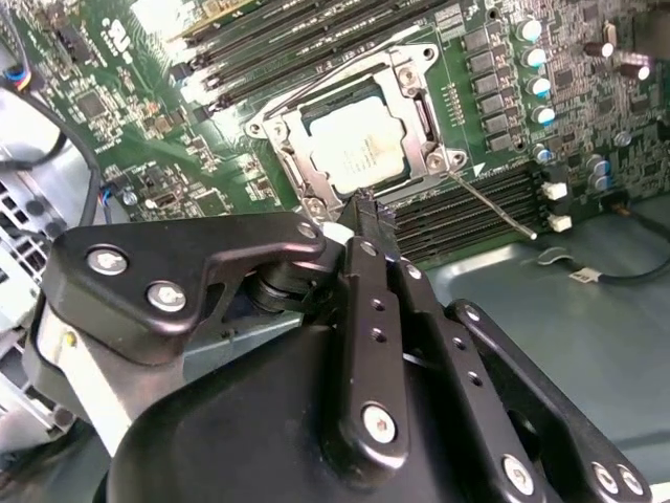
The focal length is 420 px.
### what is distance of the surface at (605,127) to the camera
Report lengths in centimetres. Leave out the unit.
21.1

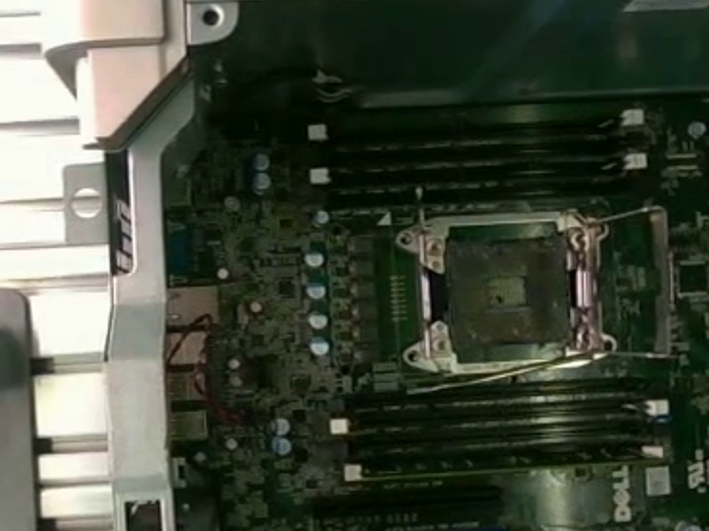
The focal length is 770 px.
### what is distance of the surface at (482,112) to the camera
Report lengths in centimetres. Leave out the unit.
38.1

